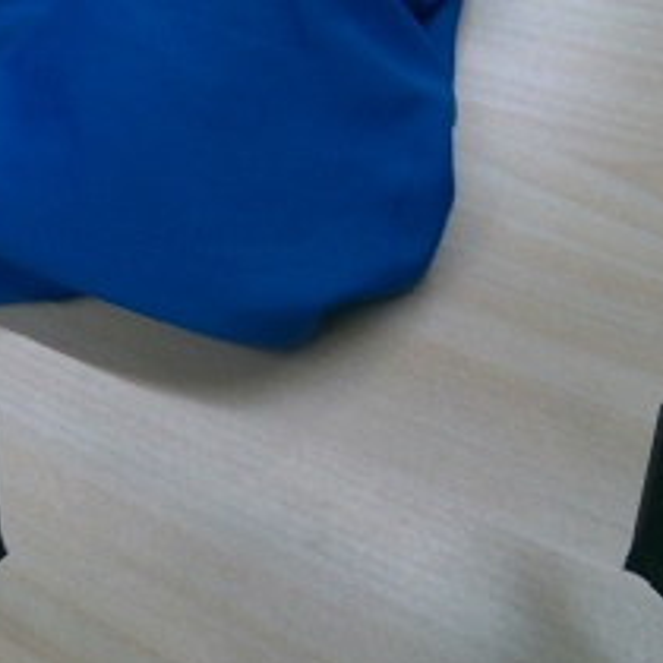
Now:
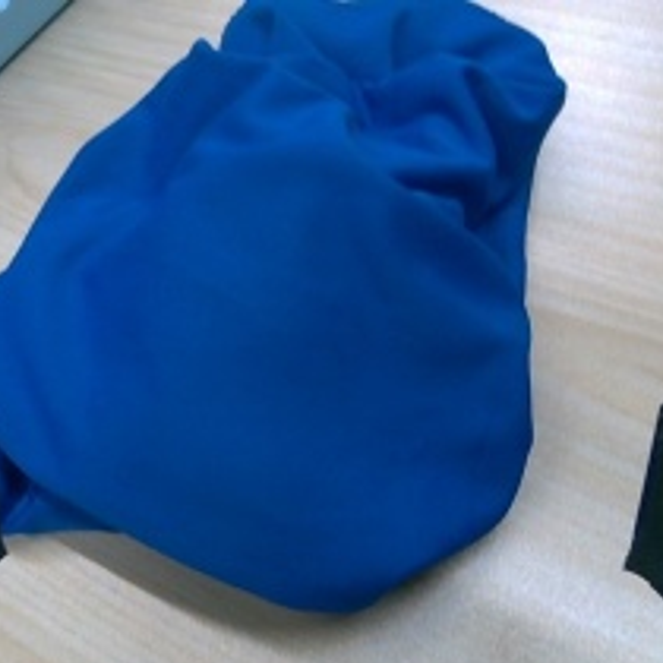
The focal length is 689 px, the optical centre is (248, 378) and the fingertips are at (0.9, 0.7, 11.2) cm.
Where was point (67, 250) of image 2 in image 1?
out of view
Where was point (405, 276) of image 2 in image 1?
[331, 33]
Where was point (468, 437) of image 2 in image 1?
[391, 188]
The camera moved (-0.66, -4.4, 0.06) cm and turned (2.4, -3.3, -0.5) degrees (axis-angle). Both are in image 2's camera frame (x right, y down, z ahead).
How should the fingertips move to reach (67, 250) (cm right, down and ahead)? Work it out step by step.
Match in image 1: out of view, so can't triangulate
Depth by eye ≈ 17.3 cm
Right of the camera = (x - centre x) · depth / focal length = (67 - 248) · 17.3 / 689 = -4.5 cm
Down from the camera = (y - centre y) · depth / focal length = (250 - 378) · 17.3 / 689 = -3.2 cm
Offset = (right, down, depth) - fingertips = (-4.5, -3.2, 17.3) - (0.9, 0.7, 11.2) = (-5.4, -3.9, 6.1) cm
If I closed now, would that point be between the fingertips? no
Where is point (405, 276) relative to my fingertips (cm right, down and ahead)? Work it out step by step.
Match in image 1: (331, 33)
Lens distortion: small
Corrected for the turn = (331, 33) rotated by (-2.4, 3.3, 0.5) degrees = (372, 66)
Disparity in y = 66 - 276 = -210 px
Pixels from centre = 66 - 378 = -312 px
Depth = (focal length · move down - pixels from centre · move ahead) / disparity = (689 · (-4.4) - (-312) · 0.06) / (-210) = (-3031.6 - (-18.72)) / (-210) = -3012.88 / (-210) = 14.3 cm
Right of the camera = (x - centre x) · depth / focal length = (405 - 248) · 14.3 / 689 = 3.3 cm
Down from the camera = (y - centre y) · depth / focal length = (276 - 378) · 14.3 / 689 = -2.1 cm
Offset = (right, down, depth) - fingertips = (3.3, -2.1, 14.3) - (0.9, 0.7, 11.2) = (2.4, -2.8, 3.1) cm
If I closed now, would that point be between the fingertips? no
